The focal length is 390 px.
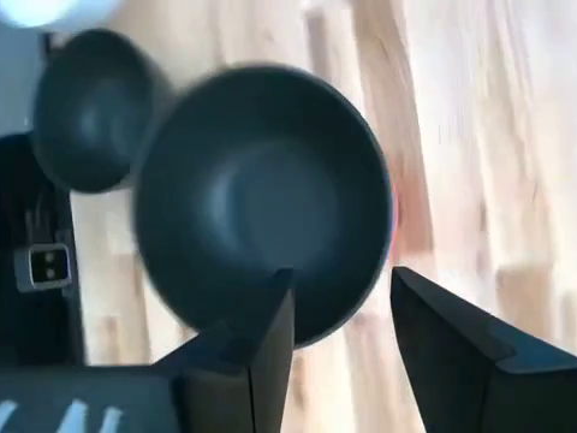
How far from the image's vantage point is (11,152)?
2.723ft

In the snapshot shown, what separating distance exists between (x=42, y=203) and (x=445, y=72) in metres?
0.454

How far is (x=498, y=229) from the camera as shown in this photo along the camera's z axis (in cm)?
30.4

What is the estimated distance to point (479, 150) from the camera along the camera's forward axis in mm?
309

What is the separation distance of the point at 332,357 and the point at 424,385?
0.292 meters

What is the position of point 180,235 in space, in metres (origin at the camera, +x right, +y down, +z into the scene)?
(-0.070, 0.012, 0.259)

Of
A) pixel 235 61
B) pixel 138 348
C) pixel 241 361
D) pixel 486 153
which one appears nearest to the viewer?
pixel 241 361

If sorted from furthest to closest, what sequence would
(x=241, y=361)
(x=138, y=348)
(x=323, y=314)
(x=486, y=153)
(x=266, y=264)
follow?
1. (x=138, y=348)
2. (x=486, y=153)
3. (x=266, y=264)
4. (x=323, y=314)
5. (x=241, y=361)

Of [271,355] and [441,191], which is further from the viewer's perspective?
[441,191]

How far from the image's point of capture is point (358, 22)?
34.7 centimetres

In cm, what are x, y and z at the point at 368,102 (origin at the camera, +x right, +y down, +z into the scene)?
(7.1, -10.1, 34.4)

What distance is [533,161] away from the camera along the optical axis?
29.4 cm

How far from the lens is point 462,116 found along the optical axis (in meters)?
0.314

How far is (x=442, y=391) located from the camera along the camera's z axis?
72 millimetres

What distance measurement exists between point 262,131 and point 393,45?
0.160 m

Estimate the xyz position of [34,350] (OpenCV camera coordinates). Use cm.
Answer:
(-48.9, 25.8, 77.7)

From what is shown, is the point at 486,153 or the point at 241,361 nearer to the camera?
the point at 241,361

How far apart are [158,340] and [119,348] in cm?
5.6

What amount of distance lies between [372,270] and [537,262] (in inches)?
6.69

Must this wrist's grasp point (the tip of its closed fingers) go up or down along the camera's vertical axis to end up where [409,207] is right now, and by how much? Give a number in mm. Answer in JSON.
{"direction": "up", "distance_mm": 26}

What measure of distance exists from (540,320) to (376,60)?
0.253 metres

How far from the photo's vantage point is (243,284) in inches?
10.33

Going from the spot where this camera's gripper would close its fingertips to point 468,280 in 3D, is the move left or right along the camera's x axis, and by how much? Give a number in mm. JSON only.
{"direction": "right", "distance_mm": 131}

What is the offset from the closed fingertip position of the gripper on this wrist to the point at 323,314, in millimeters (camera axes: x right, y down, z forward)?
(4, 38, 117)

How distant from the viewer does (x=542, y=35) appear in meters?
0.291

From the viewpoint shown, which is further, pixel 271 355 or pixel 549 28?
pixel 549 28

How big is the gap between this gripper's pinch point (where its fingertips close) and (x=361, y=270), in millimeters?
118
